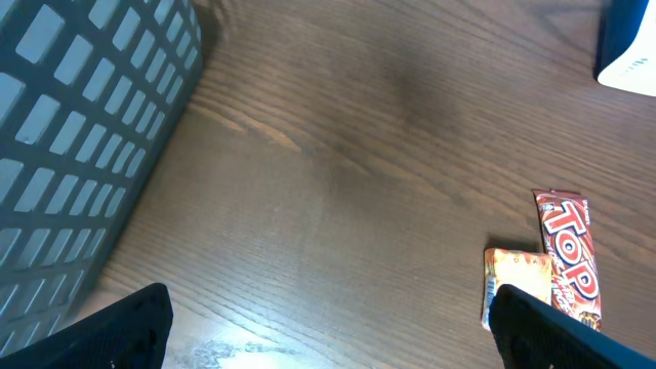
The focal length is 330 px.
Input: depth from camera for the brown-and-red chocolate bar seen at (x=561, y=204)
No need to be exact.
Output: About 13 inches.
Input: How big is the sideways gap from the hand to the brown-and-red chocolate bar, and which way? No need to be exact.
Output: 9 inches to the right.
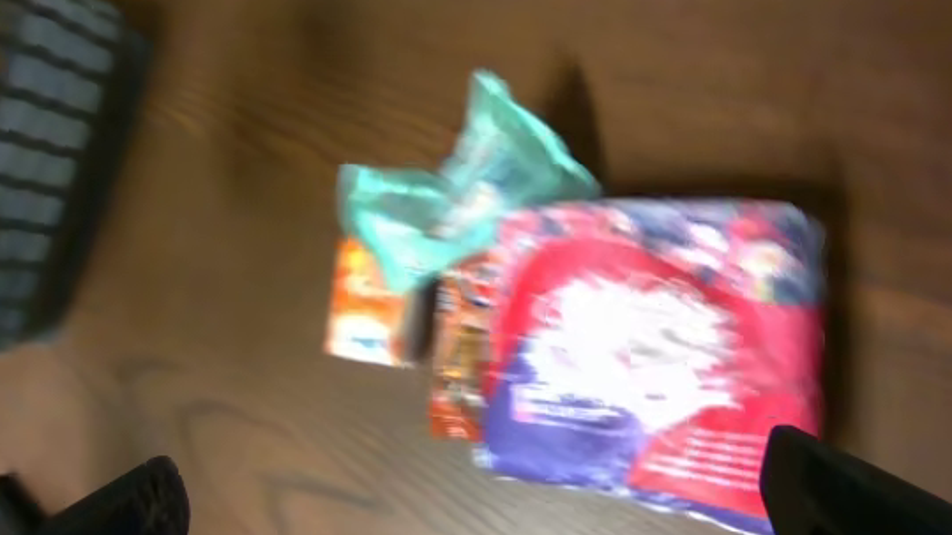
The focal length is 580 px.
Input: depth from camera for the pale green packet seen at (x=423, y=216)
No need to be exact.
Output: About 11 inches.
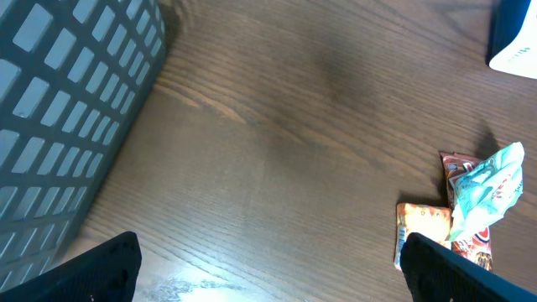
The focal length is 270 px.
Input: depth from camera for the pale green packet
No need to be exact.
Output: About 11 inches.
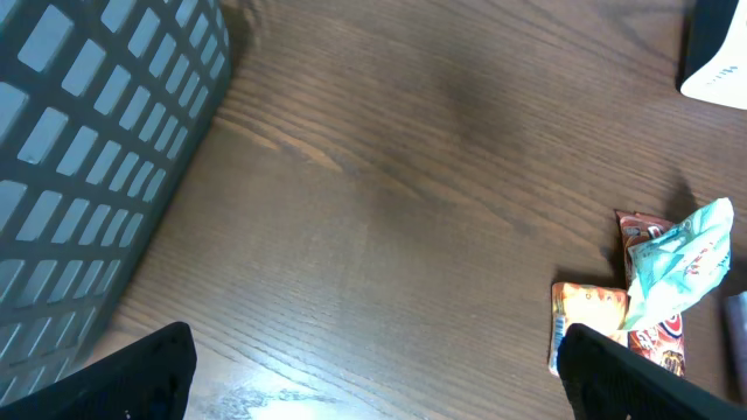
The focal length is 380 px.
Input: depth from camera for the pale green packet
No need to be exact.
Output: About 11 inches.
